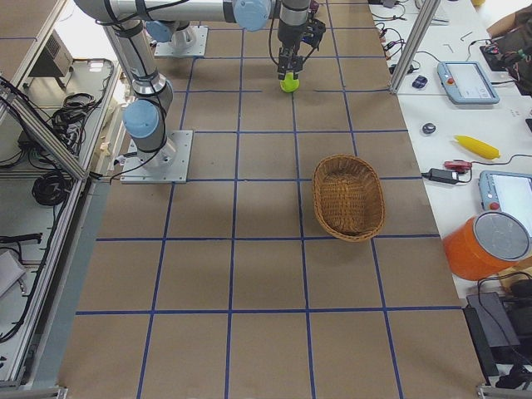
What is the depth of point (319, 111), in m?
1.356
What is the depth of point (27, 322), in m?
1.556
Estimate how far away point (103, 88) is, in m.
2.390
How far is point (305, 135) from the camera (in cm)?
129.2
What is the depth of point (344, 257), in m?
1.027
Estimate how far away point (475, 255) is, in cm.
93.5
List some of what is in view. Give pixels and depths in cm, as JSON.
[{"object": "aluminium frame post", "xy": [394, 87], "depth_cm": 137.5}, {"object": "red small tool", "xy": [455, 165], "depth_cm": 127.8}, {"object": "grey computer mouse", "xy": [429, 127], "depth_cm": 139.0}, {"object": "black power adapter", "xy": [447, 176], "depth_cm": 125.4}, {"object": "wicker basket", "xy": [353, 210], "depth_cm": 109.6}, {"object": "orange bucket with lid", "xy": [477, 245], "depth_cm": 91.9}]
